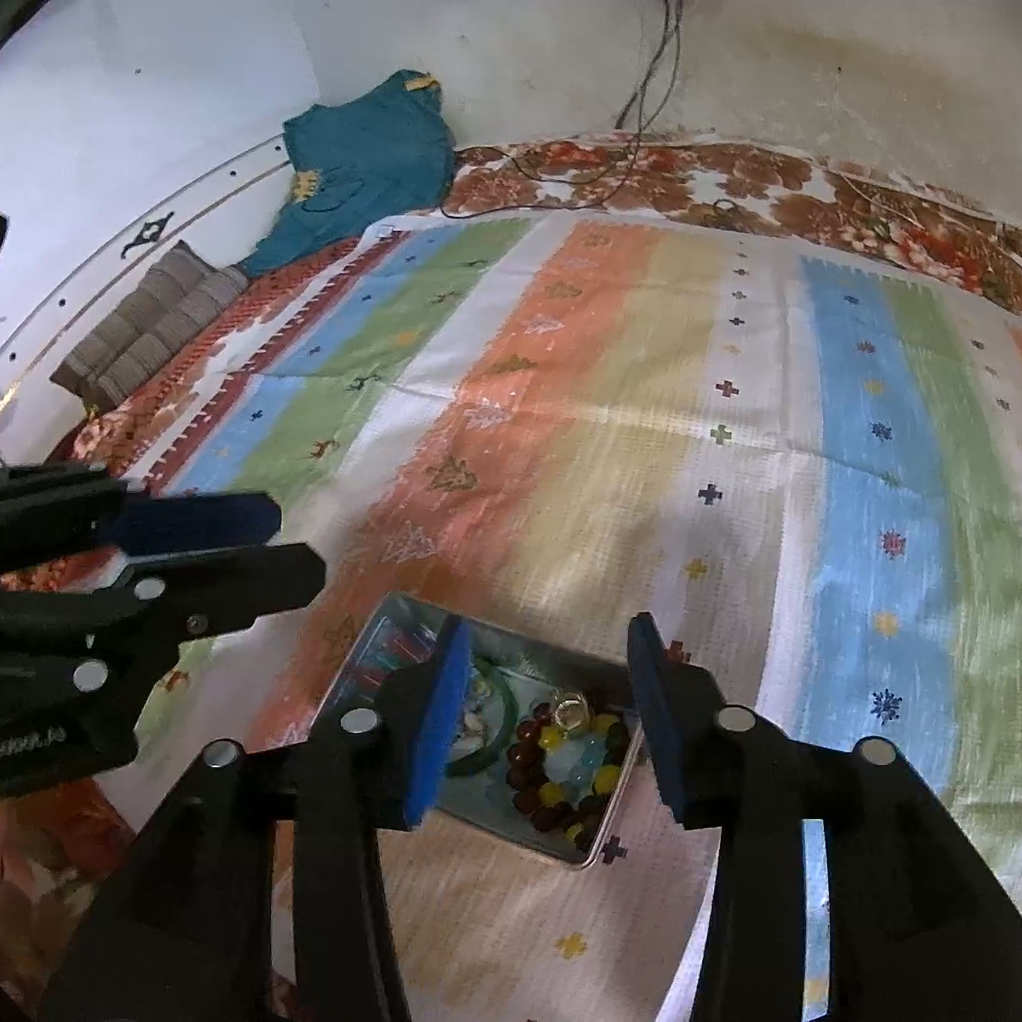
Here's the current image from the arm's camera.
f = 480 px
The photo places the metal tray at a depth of 22.2 cm.
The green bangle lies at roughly 23.4 cm from the camera.
